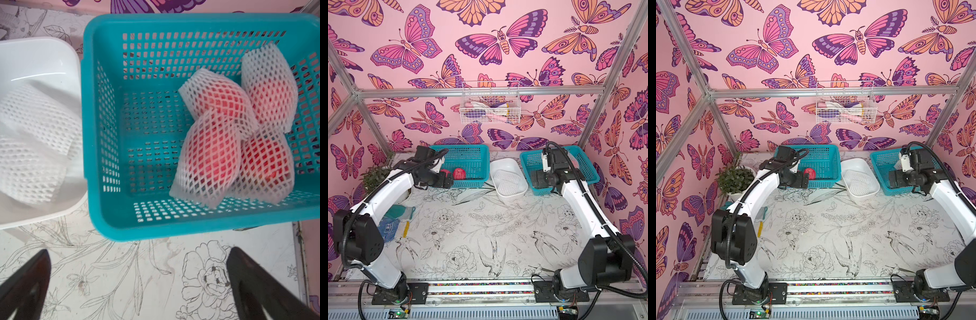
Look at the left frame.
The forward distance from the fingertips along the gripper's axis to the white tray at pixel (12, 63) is 26 cm.
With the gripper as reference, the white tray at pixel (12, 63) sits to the left.
